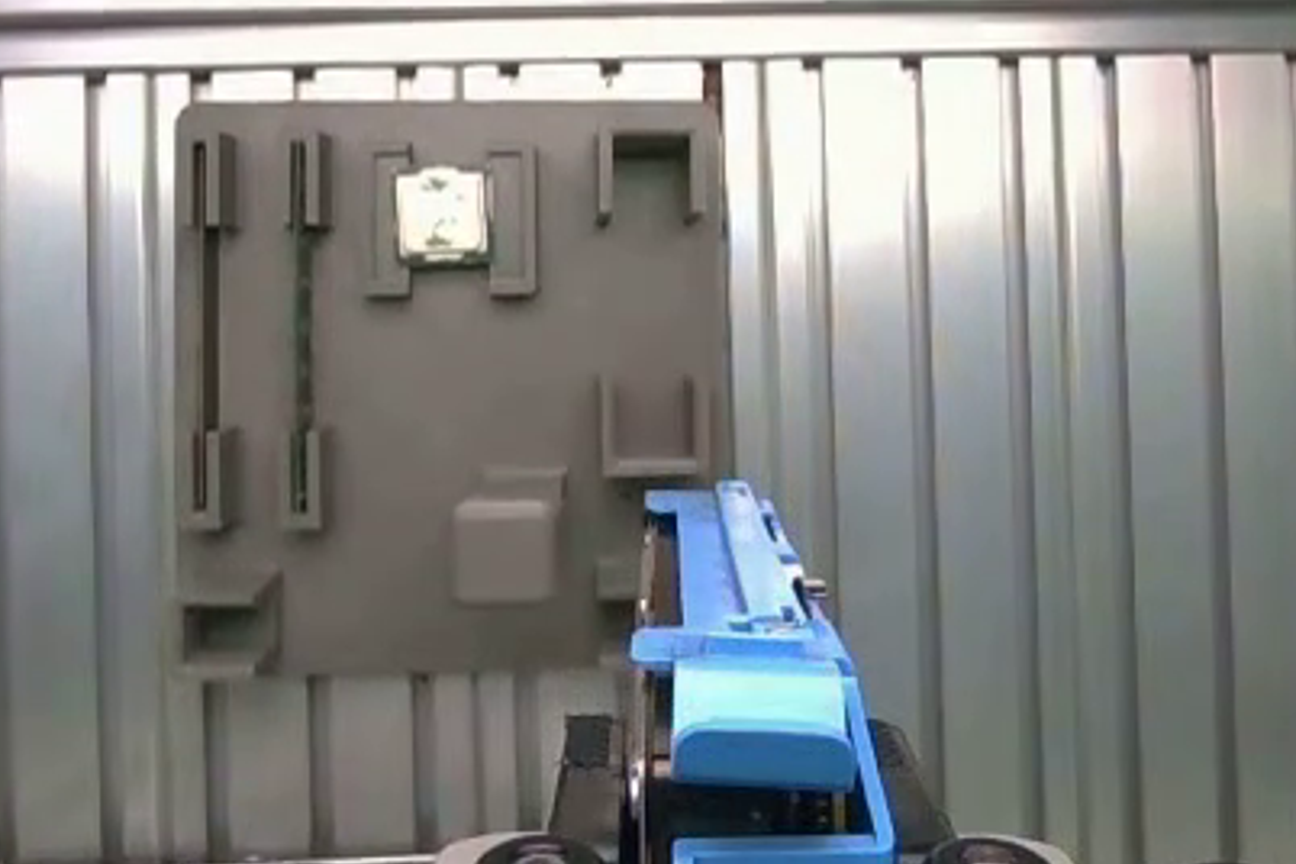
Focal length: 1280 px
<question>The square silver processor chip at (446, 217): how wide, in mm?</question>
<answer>33 mm.</answer>
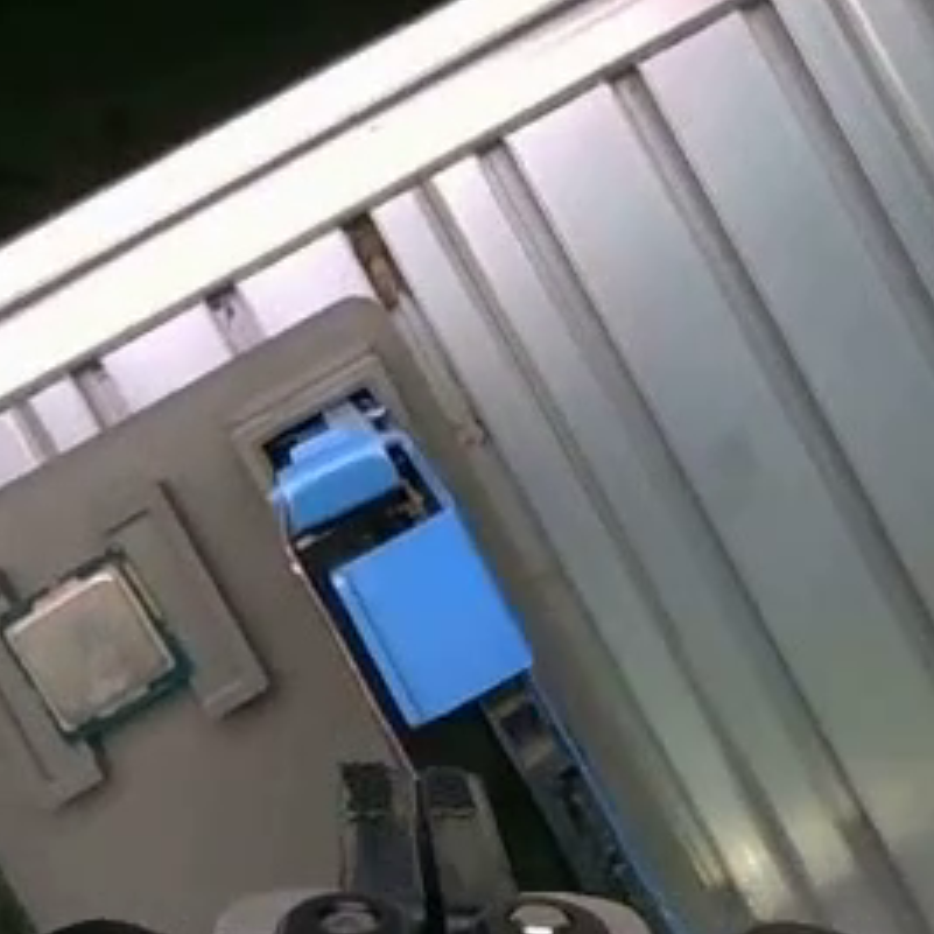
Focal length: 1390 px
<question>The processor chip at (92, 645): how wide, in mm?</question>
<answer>34 mm.</answer>
